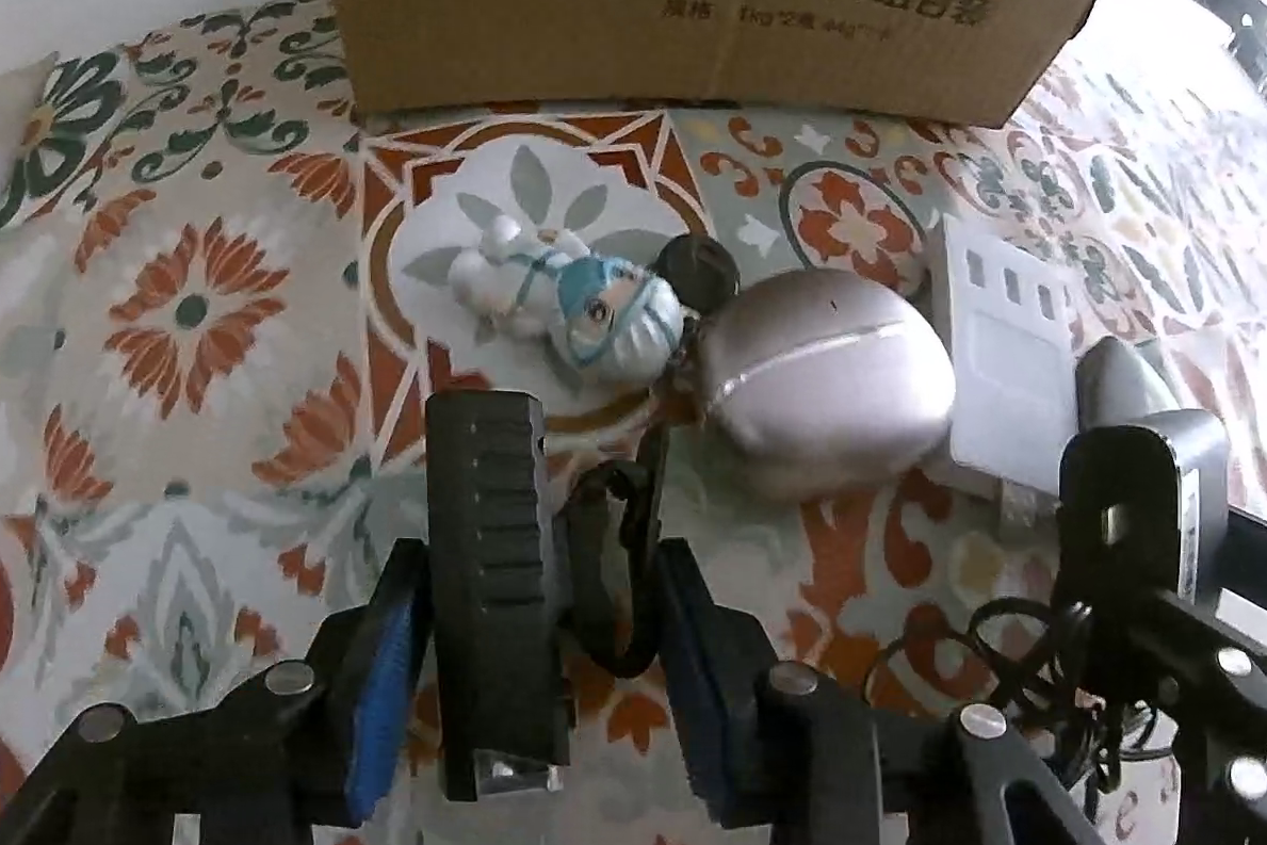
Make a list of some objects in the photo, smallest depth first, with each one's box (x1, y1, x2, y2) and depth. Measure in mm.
silver oval object: [695, 270, 955, 502], 123 mm
blue white figurine: [450, 215, 684, 387], 127 mm

